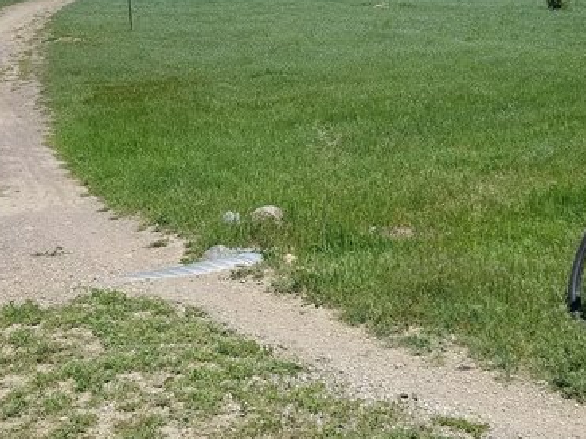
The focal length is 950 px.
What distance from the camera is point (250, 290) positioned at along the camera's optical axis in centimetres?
782

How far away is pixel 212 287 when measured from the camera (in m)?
7.95

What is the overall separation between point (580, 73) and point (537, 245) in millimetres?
16796

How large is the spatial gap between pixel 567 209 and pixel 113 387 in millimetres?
5888

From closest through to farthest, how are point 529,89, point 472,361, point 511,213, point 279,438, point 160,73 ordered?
1. point 279,438
2. point 472,361
3. point 511,213
4. point 529,89
5. point 160,73

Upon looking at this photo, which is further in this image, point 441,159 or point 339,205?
point 441,159

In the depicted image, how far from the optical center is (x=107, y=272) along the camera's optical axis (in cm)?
866

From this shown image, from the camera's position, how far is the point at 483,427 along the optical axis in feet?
17.0

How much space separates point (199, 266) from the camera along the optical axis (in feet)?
28.2

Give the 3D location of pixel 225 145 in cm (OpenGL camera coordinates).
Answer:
(-105, 115, -1466)

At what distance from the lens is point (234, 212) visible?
9957 millimetres

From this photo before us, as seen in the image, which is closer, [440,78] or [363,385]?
[363,385]

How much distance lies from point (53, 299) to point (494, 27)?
39065mm

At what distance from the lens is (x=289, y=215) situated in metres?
9.67

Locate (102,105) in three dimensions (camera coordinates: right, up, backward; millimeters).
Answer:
(-4139, 2474, -20400)

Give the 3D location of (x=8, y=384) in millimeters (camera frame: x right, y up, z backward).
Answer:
(-1794, -1035, -6025)

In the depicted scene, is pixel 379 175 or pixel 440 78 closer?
pixel 379 175

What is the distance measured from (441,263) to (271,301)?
1450mm

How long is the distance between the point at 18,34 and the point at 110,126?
23.9 m

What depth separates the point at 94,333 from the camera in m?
6.83

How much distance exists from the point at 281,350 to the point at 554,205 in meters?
4.79

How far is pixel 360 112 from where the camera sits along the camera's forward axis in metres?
17.9

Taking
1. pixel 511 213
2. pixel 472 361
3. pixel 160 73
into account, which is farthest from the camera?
pixel 160 73
